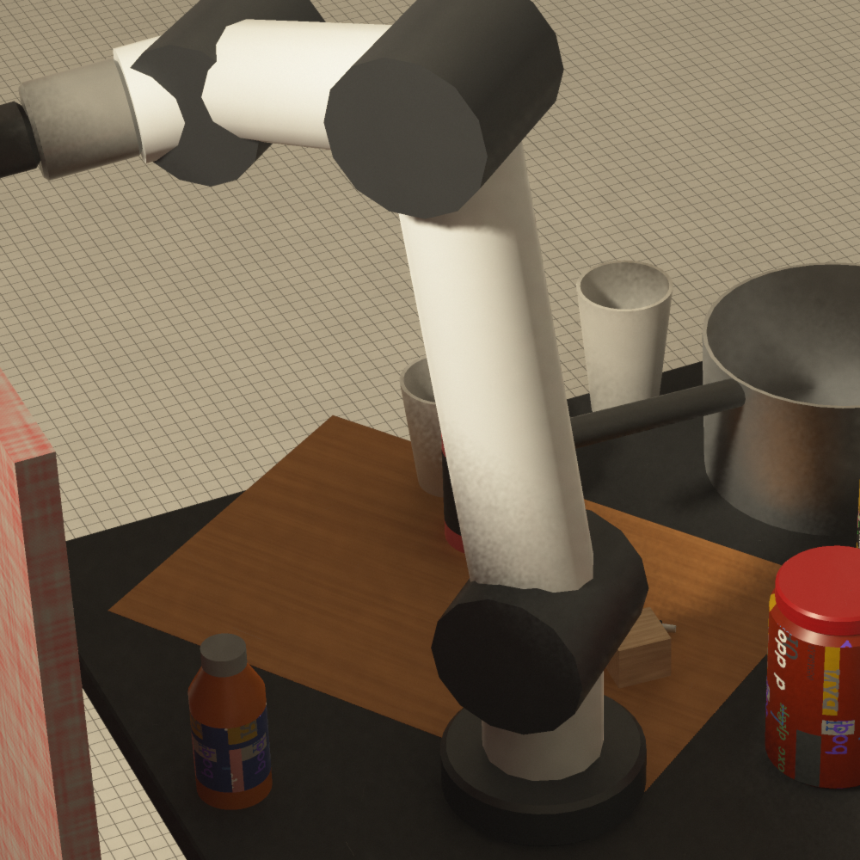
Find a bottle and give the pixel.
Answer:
(229, 727)

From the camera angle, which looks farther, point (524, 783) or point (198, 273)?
point (198, 273)

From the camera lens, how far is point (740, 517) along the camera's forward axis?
253.6 cm

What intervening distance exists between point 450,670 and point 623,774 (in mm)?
143

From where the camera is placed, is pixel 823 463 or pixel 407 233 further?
pixel 823 463

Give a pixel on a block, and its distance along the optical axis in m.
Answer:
(642, 653), 2.363 m

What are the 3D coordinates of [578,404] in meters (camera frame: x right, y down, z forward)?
(0.116, -0.020, 2.667)

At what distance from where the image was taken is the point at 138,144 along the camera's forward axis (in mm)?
2283

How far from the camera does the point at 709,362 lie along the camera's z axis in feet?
8.251

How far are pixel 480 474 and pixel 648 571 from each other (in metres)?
0.395

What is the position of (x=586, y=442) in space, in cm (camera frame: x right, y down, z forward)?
(10.9, 0.9, 239.7)

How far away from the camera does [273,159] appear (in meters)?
4.908

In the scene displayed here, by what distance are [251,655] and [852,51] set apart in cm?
290.5

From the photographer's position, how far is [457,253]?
6.677ft

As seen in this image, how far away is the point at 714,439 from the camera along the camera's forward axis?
2.543 meters

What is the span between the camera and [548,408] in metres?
2.104

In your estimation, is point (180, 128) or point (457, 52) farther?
point (180, 128)

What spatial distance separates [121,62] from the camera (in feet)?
7.453

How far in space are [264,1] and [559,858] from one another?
0.603 meters
